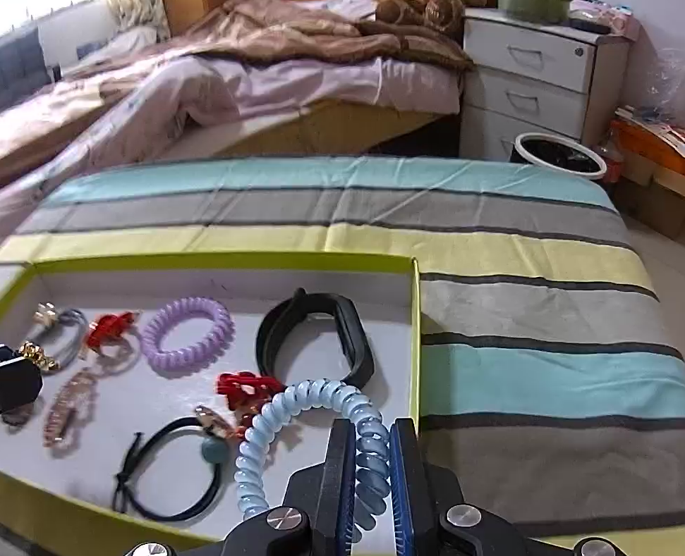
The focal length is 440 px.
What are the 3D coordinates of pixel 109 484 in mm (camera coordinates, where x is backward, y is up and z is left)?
(-167, -94, 112)

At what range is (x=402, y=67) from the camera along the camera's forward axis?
1050 mm

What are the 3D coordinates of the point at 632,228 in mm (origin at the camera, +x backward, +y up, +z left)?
(-1159, 182, -916)

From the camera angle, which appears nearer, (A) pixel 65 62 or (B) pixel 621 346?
(B) pixel 621 346

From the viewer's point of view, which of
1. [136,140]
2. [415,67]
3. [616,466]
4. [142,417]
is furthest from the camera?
[415,67]

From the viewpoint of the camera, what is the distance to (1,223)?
1.783ft

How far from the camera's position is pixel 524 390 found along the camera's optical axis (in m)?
0.191

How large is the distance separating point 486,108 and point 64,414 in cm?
128.4

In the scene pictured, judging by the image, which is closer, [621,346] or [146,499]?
[146,499]

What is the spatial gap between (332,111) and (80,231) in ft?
2.444

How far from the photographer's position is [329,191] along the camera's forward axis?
34.9cm

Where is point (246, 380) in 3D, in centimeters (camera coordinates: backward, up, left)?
(-18.3, -4.4, 4.2)

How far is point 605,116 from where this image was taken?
3.574 feet

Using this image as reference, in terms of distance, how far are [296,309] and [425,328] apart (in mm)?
69

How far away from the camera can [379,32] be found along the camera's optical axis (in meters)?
1.179

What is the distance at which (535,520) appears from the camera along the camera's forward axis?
14.2 cm

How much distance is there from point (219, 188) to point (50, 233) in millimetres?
184

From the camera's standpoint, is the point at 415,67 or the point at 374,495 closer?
the point at 374,495

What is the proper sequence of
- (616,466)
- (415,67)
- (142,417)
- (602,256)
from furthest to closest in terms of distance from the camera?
(415,67), (602,256), (142,417), (616,466)

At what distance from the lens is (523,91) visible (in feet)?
3.488

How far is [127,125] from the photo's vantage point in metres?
0.667

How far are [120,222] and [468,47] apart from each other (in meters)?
1.123

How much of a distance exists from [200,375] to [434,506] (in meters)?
0.166
